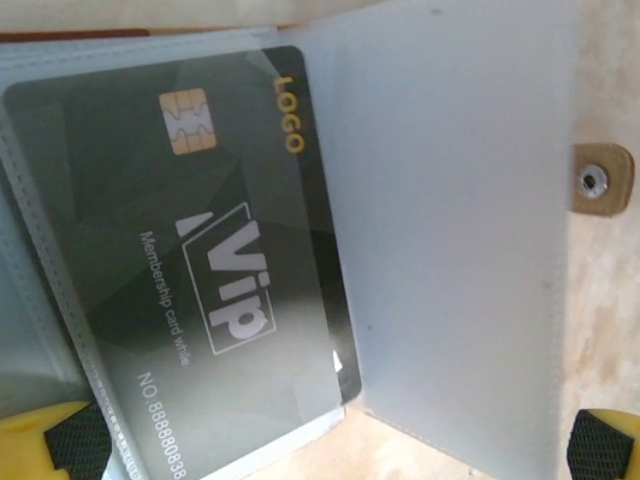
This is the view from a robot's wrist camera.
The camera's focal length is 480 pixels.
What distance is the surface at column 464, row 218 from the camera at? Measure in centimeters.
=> 8.9
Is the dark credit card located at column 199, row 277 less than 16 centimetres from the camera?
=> yes
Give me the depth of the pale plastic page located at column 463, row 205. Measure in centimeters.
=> 8.8
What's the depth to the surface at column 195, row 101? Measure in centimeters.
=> 9.3
